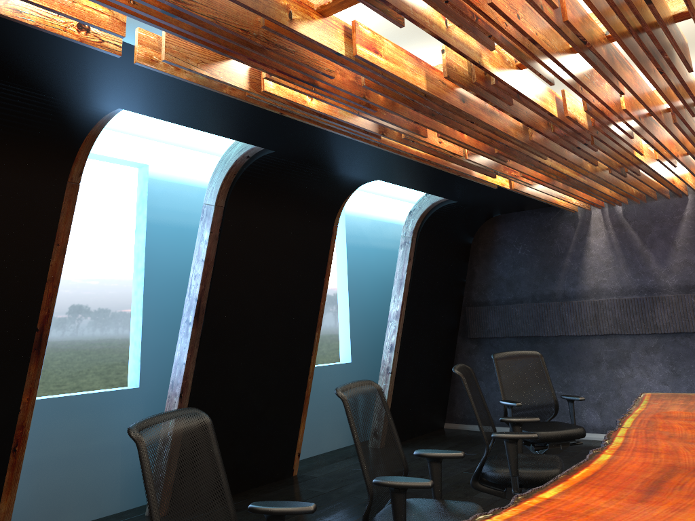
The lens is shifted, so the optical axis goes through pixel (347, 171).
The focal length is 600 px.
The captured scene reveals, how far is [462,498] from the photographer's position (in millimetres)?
5320

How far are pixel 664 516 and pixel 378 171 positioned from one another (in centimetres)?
411

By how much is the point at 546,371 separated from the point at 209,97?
14.0 feet

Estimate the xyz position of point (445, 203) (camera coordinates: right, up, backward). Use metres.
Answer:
(1.29, -0.42, -7.80)

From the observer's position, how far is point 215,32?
2.82 m

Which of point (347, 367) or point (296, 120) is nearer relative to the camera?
point (296, 120)

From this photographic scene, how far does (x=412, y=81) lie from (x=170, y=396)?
3669mm

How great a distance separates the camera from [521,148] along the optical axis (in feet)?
16.3

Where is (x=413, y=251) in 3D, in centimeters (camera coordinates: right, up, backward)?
(88, -107, -796)

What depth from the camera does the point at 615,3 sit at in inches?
108

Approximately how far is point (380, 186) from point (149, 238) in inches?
152

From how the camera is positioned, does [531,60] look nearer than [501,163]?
Yes

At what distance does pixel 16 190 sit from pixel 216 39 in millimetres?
2120

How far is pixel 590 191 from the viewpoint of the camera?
679cm

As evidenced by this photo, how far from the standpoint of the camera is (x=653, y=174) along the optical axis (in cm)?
626

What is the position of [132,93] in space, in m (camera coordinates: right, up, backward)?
(-1.37, 0.49, -3.81)

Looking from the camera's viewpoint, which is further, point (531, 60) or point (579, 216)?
point (579, 216)

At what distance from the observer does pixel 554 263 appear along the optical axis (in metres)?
8.31

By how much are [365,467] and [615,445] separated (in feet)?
4.87

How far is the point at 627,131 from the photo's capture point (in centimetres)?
468

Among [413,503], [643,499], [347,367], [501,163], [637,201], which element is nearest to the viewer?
[643,499]

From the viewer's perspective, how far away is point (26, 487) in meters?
4.81

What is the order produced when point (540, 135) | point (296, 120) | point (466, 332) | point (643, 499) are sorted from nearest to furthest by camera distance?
point (643, 499) < point (296, 120) < point (540, 135) < point (466, 332)
